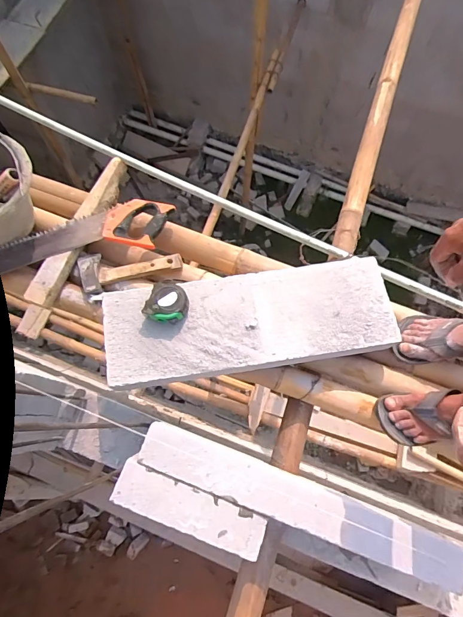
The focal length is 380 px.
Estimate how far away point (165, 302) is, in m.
0.746
